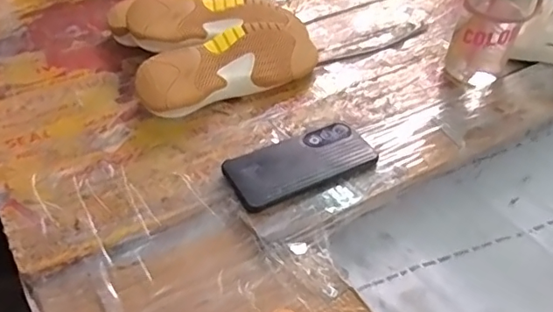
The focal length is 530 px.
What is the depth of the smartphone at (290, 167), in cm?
59.8
